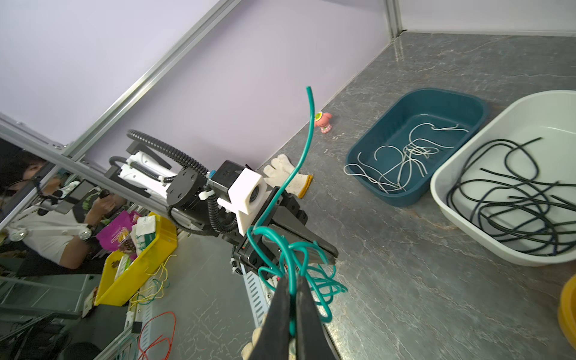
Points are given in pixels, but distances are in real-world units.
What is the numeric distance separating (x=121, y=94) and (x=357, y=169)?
625mm

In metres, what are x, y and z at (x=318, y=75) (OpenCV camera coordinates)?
(0.098, -0.324, 0.716)

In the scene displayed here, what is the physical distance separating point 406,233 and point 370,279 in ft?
0.34

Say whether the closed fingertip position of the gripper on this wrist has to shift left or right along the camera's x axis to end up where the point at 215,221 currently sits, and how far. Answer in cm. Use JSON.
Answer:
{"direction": "left", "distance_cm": 9.7}

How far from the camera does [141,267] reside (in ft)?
2.23

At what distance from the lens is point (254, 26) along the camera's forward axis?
56.5 centimetres

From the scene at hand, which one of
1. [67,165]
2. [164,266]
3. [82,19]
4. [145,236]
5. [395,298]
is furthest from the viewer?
[164,266]

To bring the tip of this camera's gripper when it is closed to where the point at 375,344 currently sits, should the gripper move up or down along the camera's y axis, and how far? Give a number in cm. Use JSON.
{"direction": "down", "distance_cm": 19.7}

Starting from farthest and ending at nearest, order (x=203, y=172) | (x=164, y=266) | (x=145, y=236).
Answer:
(x=164, y=266)
(x=145, y=236)
(x=203, y=172)

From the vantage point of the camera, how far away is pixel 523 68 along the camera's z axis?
41.5 centimetres

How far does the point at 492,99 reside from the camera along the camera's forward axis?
1.363ft

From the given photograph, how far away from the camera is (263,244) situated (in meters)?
0.23

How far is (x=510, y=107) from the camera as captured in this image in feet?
1.07

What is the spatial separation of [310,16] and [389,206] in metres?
0.57

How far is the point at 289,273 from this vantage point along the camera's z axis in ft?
0.28

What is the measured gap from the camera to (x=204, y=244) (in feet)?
2.16

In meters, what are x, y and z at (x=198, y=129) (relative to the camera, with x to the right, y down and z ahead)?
(-0.293, -0.129, 0.634)

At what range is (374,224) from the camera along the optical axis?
0.41m

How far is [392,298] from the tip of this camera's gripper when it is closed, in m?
0.32

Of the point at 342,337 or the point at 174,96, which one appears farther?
the point at 174,96

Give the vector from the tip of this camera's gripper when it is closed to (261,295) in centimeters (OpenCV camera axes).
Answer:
(-6.7, 21.0, 36.1)

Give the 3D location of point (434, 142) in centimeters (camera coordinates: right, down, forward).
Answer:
(30.4, -6.2, 42.8)

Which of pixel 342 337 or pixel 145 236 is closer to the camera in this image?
pixel 342 337

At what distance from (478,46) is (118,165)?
0.84 m

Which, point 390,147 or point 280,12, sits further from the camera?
point 280,12

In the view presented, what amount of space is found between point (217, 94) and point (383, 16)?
2.085 ft

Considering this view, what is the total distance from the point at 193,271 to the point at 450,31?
1013 millimetres
